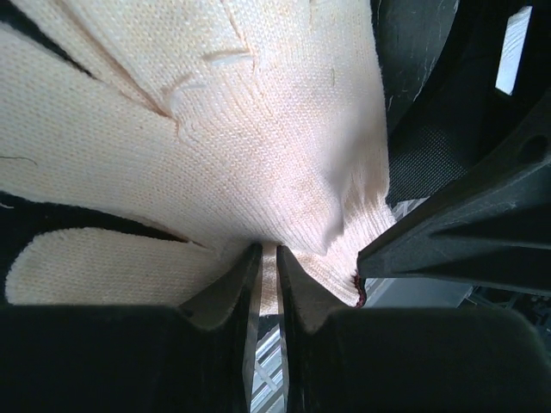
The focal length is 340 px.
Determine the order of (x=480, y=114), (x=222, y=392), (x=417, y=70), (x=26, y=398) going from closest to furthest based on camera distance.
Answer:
(x=26, y=398) → (x=222, y=392) → (x=480, y=114) → (x=417, y=70)

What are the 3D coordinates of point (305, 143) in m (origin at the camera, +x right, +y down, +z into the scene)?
(0.015, -0.027, 0.138)

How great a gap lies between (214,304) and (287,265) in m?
0.04

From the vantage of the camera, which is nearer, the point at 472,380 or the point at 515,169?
the point at 472,380

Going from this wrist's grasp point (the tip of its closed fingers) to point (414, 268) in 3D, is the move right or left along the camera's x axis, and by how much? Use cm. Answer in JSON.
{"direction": "right", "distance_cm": 6.3}

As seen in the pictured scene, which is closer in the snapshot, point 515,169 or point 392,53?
point 515,169

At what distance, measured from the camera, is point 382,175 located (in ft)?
0.58

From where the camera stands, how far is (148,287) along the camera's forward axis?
0.12 meters

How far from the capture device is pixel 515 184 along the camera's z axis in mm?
111

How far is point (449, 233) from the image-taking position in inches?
5.12

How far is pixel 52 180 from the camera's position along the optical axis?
8.8cm

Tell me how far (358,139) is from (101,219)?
117mm

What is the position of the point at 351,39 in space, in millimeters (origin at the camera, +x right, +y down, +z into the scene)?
(32, -65, 128)

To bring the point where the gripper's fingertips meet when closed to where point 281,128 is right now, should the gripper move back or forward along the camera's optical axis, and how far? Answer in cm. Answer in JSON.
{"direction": "back", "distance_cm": 2.3}

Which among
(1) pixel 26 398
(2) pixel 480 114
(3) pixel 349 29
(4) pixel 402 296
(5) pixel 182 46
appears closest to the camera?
(1) pixel 26 398

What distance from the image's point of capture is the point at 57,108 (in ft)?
0.27

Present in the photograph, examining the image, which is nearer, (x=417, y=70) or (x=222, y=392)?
(x=222, y=392)

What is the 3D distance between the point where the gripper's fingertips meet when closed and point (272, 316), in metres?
0.06

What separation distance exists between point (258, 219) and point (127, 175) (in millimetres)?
59

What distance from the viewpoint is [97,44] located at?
0.08 m

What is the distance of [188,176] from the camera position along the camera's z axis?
11.1cm

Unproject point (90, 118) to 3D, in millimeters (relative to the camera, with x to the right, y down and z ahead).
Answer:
(-46, -24, 86)

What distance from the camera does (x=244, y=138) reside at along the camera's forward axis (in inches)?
4.66

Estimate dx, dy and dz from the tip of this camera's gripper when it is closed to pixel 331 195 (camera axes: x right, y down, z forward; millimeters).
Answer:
(31, -25, 14)

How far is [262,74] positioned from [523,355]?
10.3 cm

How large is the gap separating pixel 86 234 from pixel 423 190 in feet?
0.52

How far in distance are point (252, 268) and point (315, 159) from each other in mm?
58
